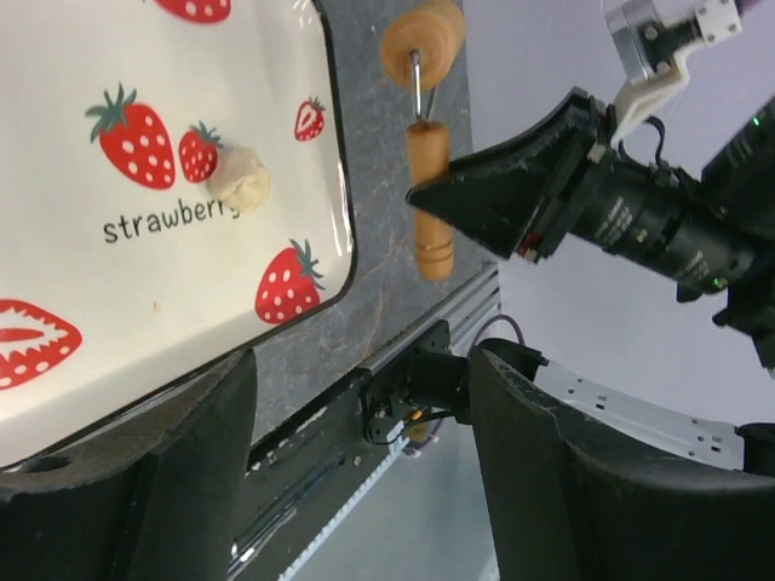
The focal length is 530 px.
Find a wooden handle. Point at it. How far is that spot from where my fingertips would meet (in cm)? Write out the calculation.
Where the fingertips would meet: at (363, 357), depth ≈ 14.9 cm
Wooden handle: at (428, 30), depth ≈ 29.0 cm
Ahead = object depth - fingertip depth = 29.0 - 14.9 = 14.1 cm
Right of the fingertips ≈ 3.4 cm
Down from the fingertips ≈ -16.4 cm
Distance = √(ahead² + right² + down²) = √(14.1² + 3.4² + (-16.4)²) = 21.9 cm
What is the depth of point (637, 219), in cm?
31.5
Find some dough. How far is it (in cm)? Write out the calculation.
Position in the image: (239, 180)
Edge pixels: (230, 207), (253, 151)
Span in pixels = √((253 - 230)² + (207 - 151)²) = 61 px
Real span ≈ 4.2 cm
Distance = focal length × real span / span in pixels = 530 × 4.2 / 61 = 36.5 cm
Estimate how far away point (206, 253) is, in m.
0.37
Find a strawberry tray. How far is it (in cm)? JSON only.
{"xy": [61, 279], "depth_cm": 28.7}
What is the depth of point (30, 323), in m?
0.28
